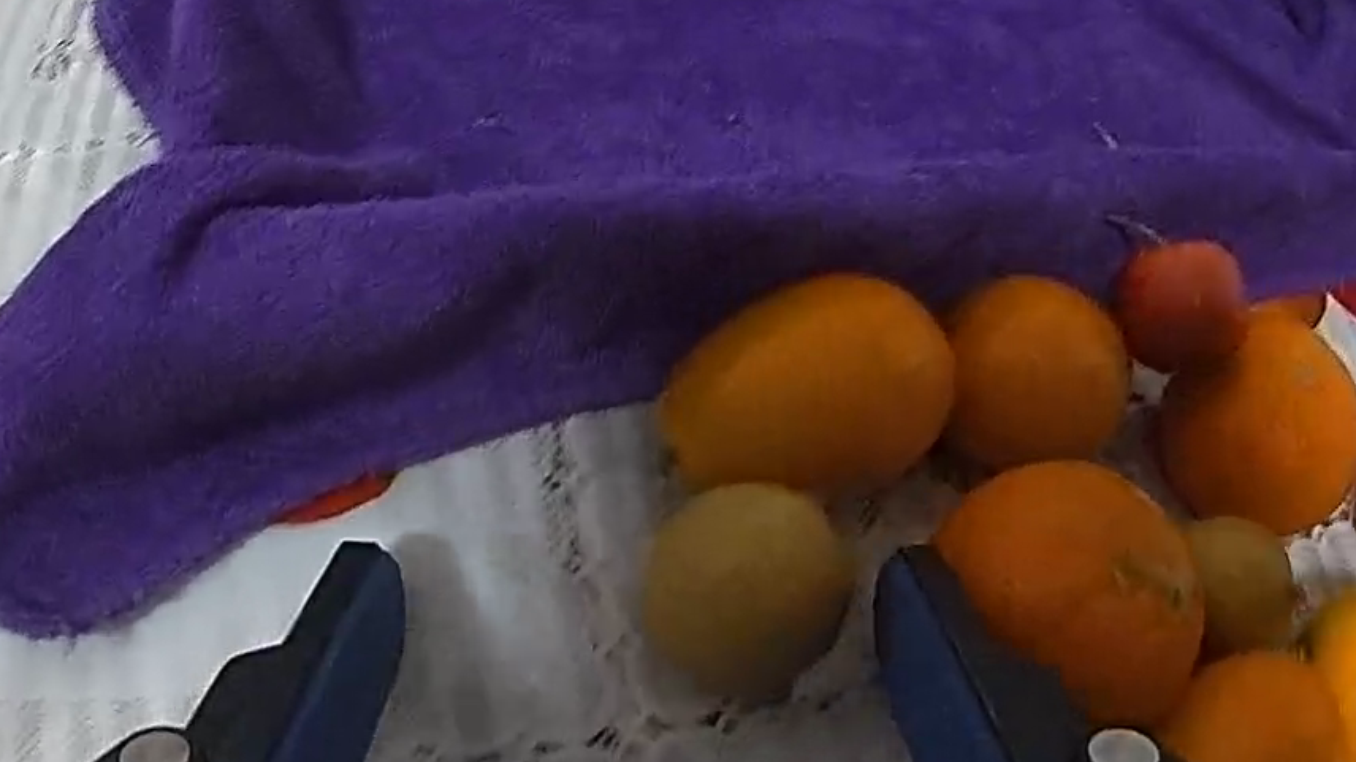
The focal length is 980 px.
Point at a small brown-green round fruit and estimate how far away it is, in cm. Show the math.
Location: (750, 571)
Edge pixels: (708, 688), (781, 488)
Size in the image = sqrt((781 - 708)**2 + (688 - 488)**2) = 213 px
Actual size ~ 2.6 cm
Distance from the camera = focal length * actual size / size in the image = 980 * 2.6 / 213 = 12.0 cm
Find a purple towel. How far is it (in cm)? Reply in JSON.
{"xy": [520, 34], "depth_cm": 19.1}
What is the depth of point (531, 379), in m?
0.136
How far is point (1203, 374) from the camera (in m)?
0.141
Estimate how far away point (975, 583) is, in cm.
11.1
